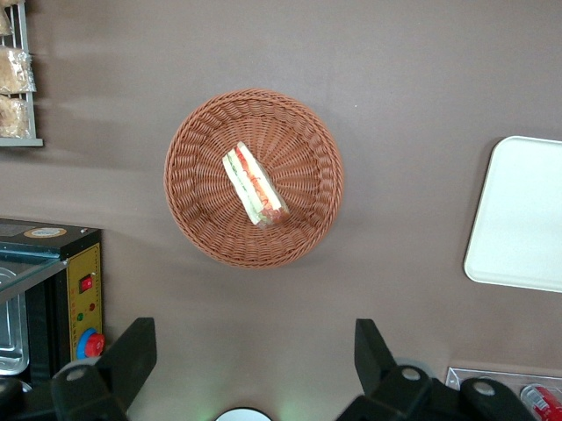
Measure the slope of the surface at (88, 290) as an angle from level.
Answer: 89°
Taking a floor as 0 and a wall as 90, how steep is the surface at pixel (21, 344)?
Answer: 10°
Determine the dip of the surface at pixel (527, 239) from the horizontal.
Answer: 0°
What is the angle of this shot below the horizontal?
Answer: 78°
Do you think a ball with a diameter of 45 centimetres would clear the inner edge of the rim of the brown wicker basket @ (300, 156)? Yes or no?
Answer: No
